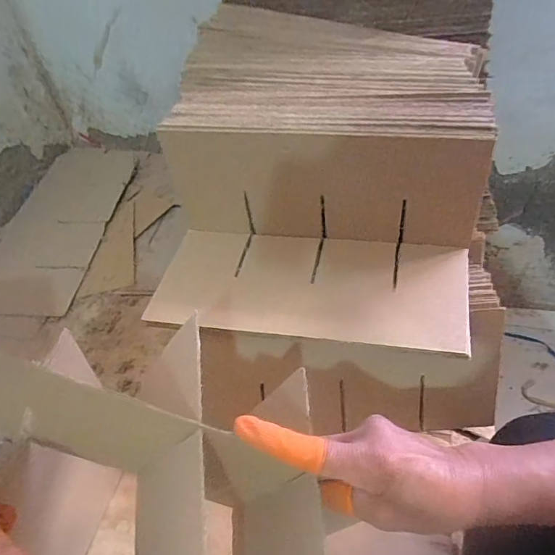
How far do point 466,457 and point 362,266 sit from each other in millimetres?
236

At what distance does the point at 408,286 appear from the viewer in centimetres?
43.3

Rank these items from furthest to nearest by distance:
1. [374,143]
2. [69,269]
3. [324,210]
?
[69,269], [324,210], [374,143]

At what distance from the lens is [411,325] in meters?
0.402

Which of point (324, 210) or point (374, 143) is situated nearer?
point (374, 143)

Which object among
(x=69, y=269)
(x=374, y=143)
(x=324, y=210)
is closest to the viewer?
(x=374, y=143)

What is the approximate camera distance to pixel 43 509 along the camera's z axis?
0.430m

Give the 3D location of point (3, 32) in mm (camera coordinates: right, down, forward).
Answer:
(-430, -383, 786)

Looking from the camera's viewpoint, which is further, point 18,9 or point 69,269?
point 18,9

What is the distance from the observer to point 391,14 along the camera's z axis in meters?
0.554

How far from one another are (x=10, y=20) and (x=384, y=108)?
2.224 feet

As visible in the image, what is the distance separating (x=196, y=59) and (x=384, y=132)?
26.8 cm

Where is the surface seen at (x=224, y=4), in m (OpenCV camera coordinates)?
(-0.059, -0.313, 0.557)

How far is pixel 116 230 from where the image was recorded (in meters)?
0.742

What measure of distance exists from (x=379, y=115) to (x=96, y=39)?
0.590 metres

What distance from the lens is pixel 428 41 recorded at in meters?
0.518

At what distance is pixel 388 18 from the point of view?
1.825 feet

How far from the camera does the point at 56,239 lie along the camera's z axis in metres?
0.735

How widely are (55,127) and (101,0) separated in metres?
0.240

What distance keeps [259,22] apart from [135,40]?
1.084 ft

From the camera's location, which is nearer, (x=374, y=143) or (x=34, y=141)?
(x=374, y=143)

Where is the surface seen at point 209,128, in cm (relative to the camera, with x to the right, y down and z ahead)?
(-6.4, -14.1, 45.2)

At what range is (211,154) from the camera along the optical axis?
472 mm
